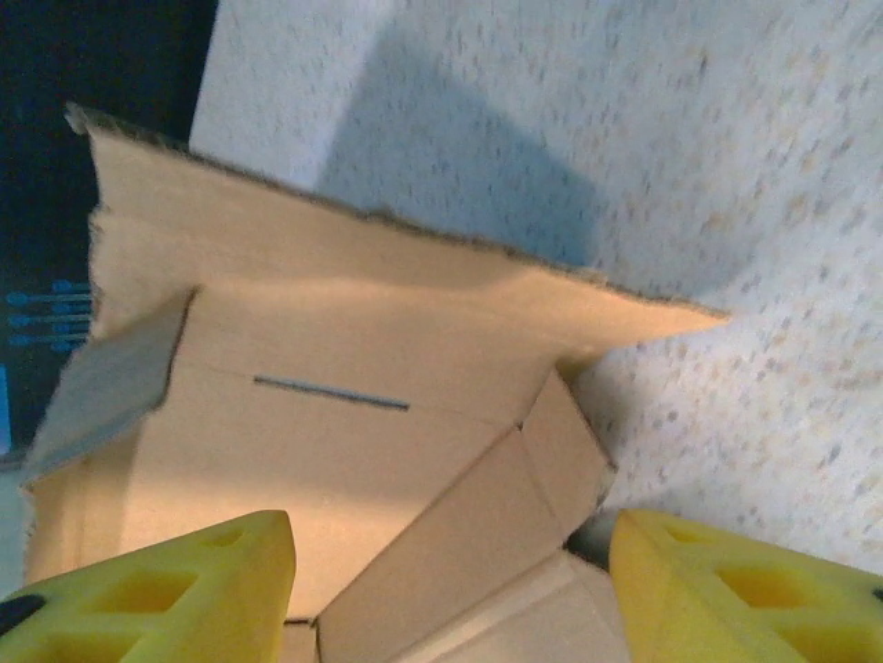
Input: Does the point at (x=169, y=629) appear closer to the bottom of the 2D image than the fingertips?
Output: Yes
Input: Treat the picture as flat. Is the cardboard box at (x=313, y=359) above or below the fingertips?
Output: Above
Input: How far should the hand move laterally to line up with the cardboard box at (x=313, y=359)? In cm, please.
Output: Left 4.4 centimetres
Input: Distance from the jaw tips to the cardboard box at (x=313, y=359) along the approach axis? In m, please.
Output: 0.085 metres
